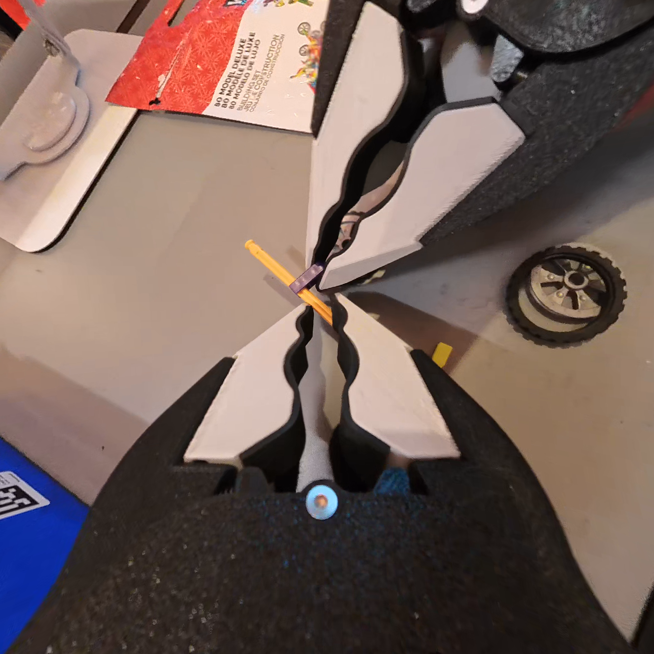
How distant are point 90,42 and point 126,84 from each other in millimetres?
102

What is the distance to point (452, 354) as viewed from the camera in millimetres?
144

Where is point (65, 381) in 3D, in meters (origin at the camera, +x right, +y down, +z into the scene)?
(-0.189, 0.039, 0.198)

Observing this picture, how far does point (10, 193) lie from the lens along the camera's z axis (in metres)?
0.26

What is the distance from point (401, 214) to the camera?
0.10 meters

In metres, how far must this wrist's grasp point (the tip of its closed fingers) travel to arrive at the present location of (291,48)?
0.21

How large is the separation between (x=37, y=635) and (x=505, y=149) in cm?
13.9

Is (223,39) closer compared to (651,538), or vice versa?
(651,538)

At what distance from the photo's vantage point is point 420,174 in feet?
0.31

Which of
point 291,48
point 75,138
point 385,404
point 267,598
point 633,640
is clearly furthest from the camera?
point 75,138

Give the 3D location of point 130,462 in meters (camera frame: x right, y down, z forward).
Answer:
(-0.044, 0.030, 0.062)

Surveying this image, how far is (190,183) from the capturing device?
0.696ft

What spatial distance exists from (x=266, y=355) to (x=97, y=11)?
468mm

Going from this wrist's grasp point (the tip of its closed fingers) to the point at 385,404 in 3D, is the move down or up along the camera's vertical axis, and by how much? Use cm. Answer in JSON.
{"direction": "down", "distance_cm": 3.7}

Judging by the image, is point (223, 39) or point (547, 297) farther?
point (223, 39)

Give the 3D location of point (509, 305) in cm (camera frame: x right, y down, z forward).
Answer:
(9.1, -1.1, 13.7)

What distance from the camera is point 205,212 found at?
0.20 m

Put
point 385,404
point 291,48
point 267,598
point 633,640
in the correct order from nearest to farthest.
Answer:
point 267,598, point 385,404, point 633,640, point 291,48

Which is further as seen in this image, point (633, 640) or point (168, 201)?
point (168, 201)

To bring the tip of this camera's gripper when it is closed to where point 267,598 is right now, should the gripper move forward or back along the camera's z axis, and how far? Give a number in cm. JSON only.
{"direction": "back", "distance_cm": 11.1}

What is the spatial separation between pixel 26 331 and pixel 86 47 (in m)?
0.30

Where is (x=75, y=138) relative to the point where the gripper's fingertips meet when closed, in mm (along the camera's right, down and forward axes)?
(-225, -153, 94)

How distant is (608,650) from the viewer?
0.04 meters

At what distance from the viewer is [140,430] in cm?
17.6

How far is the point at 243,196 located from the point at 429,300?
0.15 meters

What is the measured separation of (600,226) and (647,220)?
19 mm

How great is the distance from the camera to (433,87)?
10.2 centimetres
